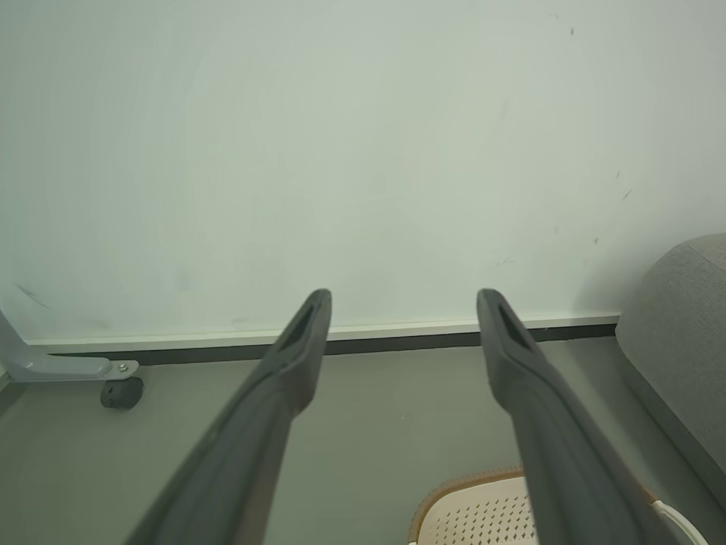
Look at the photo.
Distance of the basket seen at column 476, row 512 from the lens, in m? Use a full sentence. The camera is separated from the basket seen at column 476, row 512 by 0.415 m.
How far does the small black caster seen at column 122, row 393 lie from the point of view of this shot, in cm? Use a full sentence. The camera sees the small black caster seen at column 122, row 393 at a depth of 61.8 cm.
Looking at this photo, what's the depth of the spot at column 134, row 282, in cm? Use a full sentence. In this image, the depth of the spot at column 134, row 282 is roughly 64.4 cm.
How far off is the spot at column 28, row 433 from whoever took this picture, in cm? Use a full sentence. The distance between the lens and the spot at column 28, row 433 is 60.0 cm.
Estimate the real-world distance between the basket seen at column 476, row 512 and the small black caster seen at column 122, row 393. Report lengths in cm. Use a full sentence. The basket seen at column 476, row 512 and the small black caster seen at column 122, row 393 are 57.6 cm apart.
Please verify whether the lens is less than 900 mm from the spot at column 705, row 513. Yes
